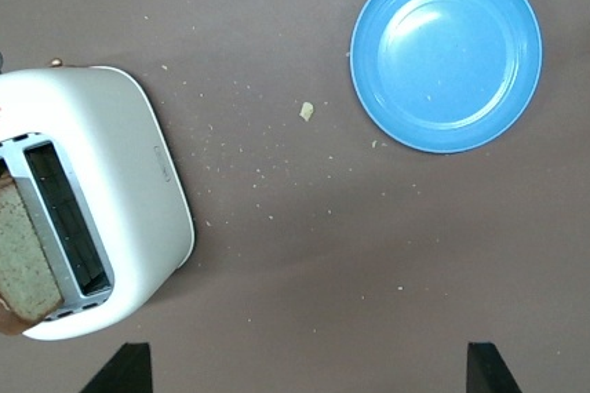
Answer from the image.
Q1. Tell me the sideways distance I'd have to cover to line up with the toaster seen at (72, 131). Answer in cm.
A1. About 20.3 centimeters to the left.

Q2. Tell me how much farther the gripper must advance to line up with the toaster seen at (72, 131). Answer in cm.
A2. Estimated 25.7 centimeters.

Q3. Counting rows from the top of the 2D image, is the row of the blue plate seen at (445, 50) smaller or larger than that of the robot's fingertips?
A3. The row number is smaller for the blue plate seen at (445, 50).

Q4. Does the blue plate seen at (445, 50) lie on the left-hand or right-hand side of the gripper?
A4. Hmm, right.

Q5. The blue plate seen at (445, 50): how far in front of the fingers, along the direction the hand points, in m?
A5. About 0.411 meters, forward only.

